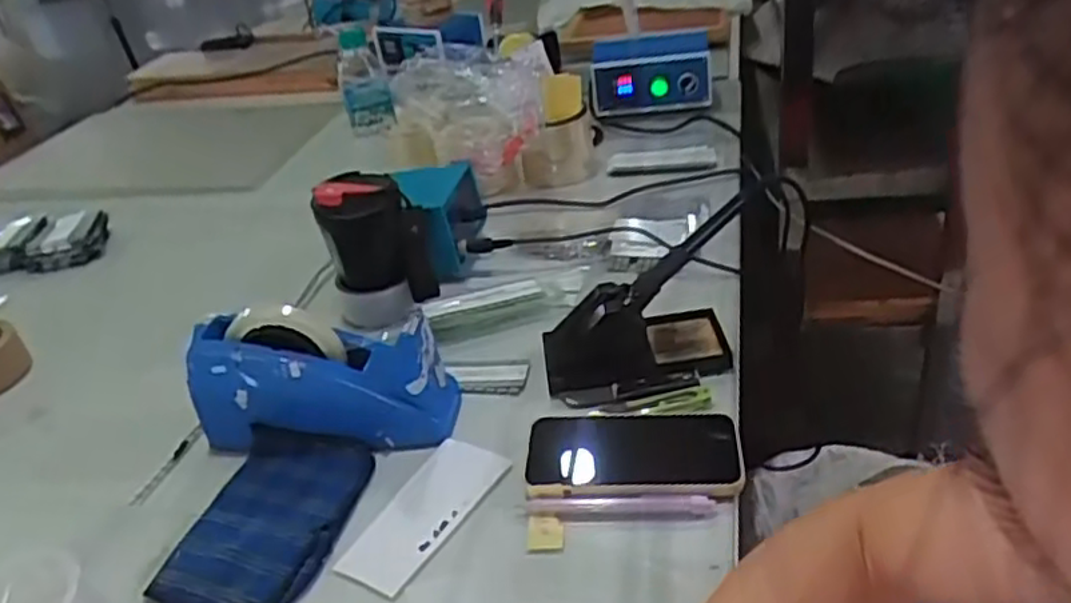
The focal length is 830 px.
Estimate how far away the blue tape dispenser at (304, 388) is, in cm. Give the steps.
Edges: (186, 383), (454, 378)
True size ≈ 22.4 cm
Apparent size = √((454 - 186)² + (383 - 378)²) = 268 px
Distance from the camera = focal length · true size / apparent size = 830 · 22.4 / 268 = 69.4 cm
